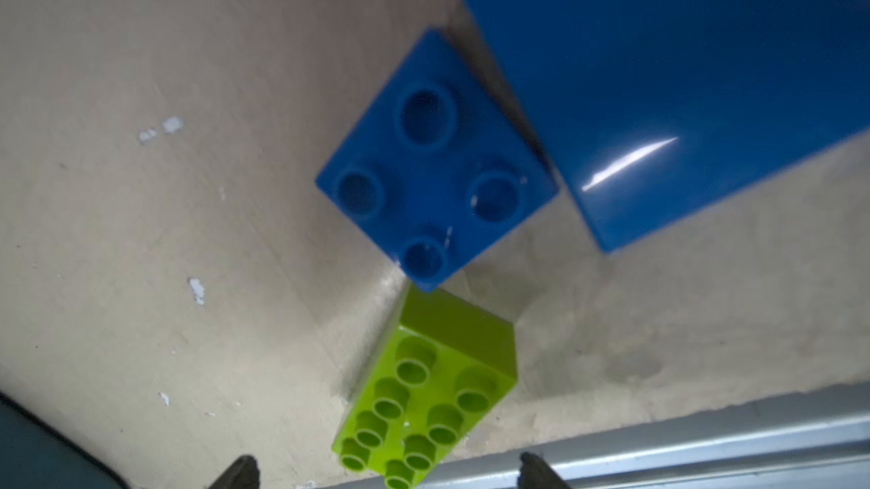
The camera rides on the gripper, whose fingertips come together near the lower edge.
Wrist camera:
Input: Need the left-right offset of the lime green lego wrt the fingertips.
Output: right by 1.2 cm
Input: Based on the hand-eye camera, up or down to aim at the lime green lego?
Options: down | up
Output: up
